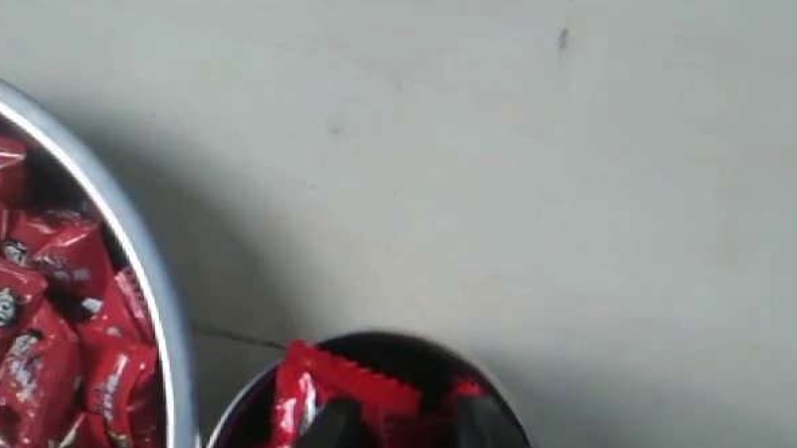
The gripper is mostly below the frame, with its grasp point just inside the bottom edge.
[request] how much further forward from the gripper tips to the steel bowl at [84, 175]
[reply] 7.5 centimetres
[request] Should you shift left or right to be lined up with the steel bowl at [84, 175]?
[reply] left
